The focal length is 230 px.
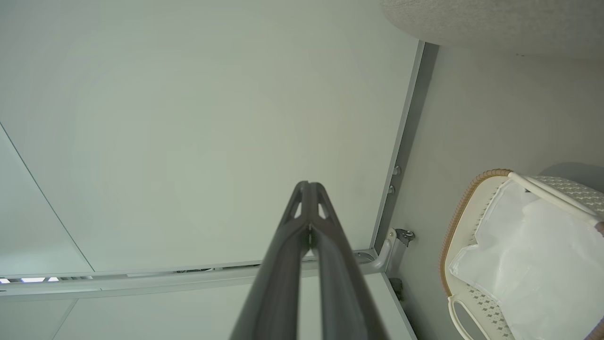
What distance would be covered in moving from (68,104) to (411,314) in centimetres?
130.4

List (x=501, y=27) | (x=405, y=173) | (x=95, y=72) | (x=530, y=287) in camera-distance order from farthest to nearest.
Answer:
(x=405, y=173)
(x=95, y=72)
(x=530, y=287)
(x=501, y=27)

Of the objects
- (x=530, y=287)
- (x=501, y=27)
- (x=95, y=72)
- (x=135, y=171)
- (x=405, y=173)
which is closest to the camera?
(x=501, y=27)

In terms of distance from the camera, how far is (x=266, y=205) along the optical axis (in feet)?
2.806

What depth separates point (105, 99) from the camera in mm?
612

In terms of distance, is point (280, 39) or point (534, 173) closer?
point (534, 173)

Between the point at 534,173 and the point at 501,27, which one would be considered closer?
the point at 501,27

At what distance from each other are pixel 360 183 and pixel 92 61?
86.1 centimetres

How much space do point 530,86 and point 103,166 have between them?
1.097m

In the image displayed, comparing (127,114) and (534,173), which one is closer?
(534,173)

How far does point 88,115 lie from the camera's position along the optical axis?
623mm

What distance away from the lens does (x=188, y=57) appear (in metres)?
0.592

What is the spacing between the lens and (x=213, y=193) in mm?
806

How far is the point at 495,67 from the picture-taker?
1.598 ft

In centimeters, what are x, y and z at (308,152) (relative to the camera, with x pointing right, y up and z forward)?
(2.5, 5.8, 76.4)

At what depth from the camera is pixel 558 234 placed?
34.4cm

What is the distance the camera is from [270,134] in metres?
0.718

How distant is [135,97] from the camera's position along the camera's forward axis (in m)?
0.622

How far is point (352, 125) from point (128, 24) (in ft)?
2.125

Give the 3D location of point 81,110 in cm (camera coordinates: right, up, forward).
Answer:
(-60.2, 16.5, 61.3)

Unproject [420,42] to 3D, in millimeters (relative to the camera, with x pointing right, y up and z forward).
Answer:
(327, 348, 621)

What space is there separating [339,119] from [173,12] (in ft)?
1.669

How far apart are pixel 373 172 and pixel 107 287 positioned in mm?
1032
